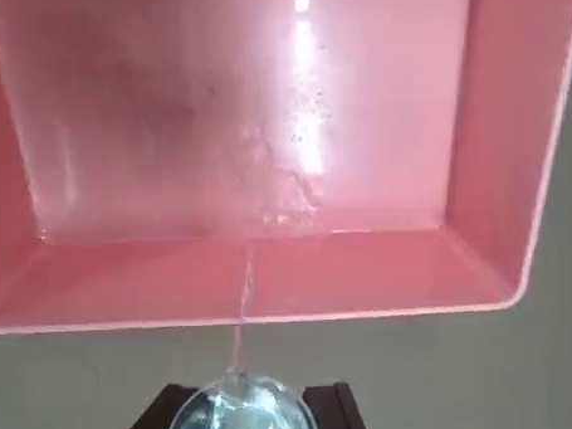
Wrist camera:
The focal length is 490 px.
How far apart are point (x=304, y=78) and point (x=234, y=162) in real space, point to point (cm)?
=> roughly 7.4 centimetres
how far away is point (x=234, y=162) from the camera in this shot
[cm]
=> roughly 34.3 centimetres
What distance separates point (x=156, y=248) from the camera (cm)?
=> roughly 34.9 centimetres
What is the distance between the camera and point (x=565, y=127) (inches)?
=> roughly 14.0 inches
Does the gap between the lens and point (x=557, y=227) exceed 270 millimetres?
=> yes
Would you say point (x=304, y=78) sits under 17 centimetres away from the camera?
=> no
